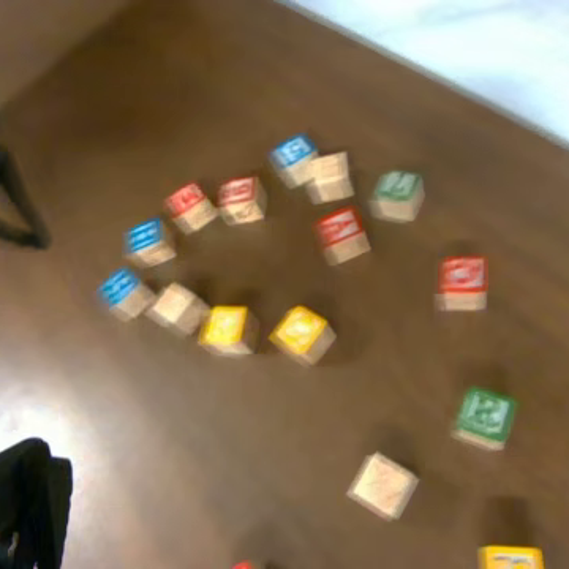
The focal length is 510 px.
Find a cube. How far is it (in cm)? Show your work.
Location: (340, 228)
Edge pixels: (333, 213), (351, 258)
Apparent size = √((351 - 333)² + (258 - 213)²) = 48 px
Actual size ≈ 4.2 cm
Distance = focal length · actual size / apparent size = 510 · 4.2 / 48 = 44.6 cm
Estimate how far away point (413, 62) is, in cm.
54.9
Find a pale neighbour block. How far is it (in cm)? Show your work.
Location: (193, 212)
Edge pixels: (178, 190), (202, 226)
Apparent size = √((202 - 178)² + (226 - 190)²) = 43 px
Actual size ≈ 4.3 cm
Distance = focal length · actual size / apparent size = 510 · 4.3 / 43 = 51.0 cm
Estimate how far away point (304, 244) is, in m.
0.48
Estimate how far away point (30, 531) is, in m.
0.08
